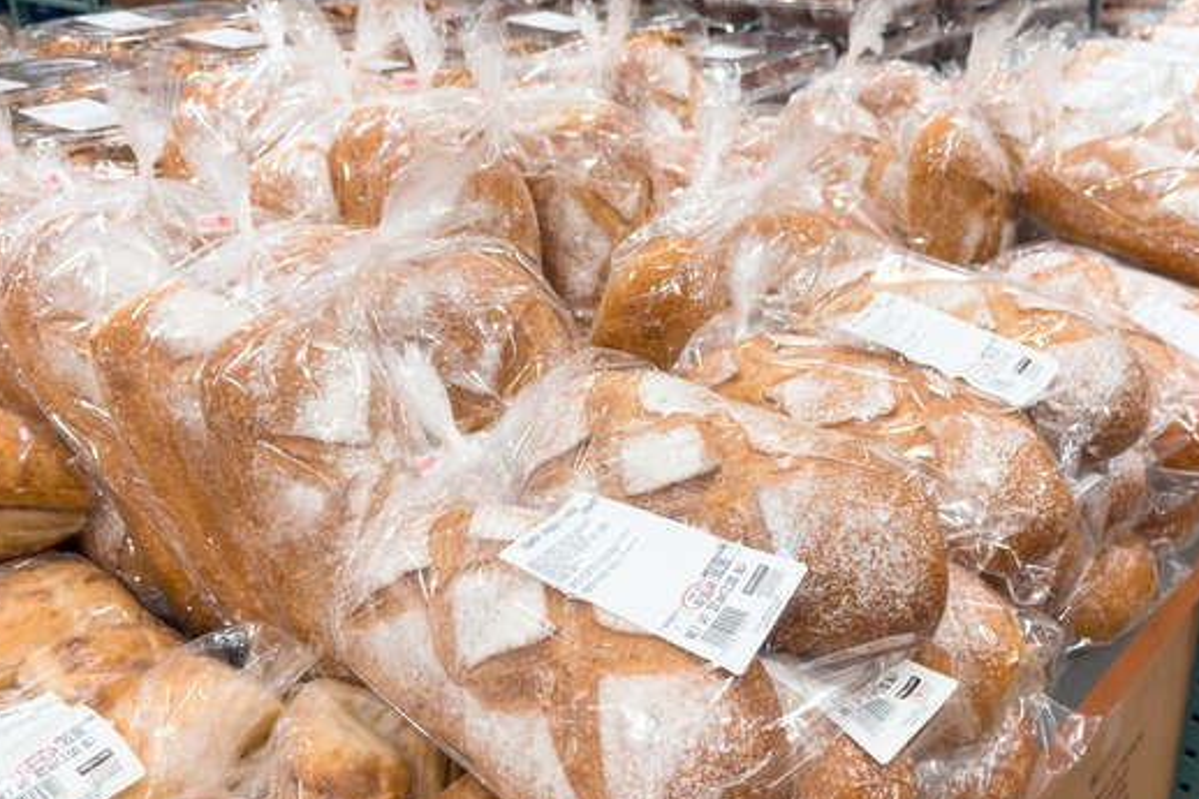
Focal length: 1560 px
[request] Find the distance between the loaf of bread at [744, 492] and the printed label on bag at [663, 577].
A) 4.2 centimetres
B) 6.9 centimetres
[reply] B
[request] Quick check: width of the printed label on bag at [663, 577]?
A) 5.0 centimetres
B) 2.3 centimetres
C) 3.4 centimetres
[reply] A
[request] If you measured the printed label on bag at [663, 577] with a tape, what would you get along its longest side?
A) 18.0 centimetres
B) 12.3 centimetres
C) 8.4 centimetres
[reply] B
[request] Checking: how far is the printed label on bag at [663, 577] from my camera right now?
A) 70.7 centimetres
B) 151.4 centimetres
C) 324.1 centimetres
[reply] A
